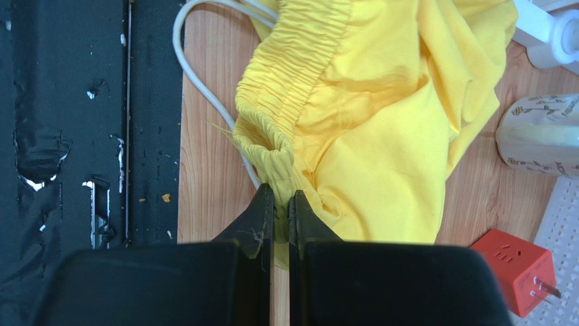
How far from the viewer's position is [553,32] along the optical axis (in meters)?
0.308

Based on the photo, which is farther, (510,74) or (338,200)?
(510,74)

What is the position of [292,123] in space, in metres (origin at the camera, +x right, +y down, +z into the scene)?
(0.004, -0.024, 0.185)

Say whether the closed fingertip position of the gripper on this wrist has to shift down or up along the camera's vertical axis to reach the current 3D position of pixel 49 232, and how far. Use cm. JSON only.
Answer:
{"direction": "down", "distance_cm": 3.2}

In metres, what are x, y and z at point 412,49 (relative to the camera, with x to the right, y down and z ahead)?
(0.084, -0.074, 0.191)

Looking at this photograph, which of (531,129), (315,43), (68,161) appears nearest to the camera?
(315,43)

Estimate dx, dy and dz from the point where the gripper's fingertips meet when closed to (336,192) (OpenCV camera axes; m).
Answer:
(0.035, 0.004, 0.049)

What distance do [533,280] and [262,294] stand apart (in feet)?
1.229

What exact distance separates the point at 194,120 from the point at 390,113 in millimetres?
145

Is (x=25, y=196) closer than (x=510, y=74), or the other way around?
(x=25, y=196)

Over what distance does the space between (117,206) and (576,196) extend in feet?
1.616

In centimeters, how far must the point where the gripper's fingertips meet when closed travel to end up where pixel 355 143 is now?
7.9

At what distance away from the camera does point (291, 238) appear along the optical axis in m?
0.086

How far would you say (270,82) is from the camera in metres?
0.183

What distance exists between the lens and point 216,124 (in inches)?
9.14

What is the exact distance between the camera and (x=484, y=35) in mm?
226

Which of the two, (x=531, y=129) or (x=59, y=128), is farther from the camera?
(x=531, y=129)

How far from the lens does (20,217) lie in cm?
19.4

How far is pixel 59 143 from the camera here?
197 millimetres

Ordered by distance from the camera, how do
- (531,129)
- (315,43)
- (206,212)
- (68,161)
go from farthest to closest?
1. (531,129)
2. (206,212)
3. (68,161)
4. (315,43)

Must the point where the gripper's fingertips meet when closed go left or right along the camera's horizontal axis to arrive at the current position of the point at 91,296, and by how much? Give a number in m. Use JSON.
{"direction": "left", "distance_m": 0.020}

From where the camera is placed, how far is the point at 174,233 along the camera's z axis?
240 mm

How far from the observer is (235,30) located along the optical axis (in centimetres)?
22.7

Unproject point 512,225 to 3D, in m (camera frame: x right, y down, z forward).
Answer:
(0.293, 0.082, 0.373)

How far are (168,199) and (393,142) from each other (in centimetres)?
17.8

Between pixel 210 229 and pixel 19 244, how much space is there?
0.127 m

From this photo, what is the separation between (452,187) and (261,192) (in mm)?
281
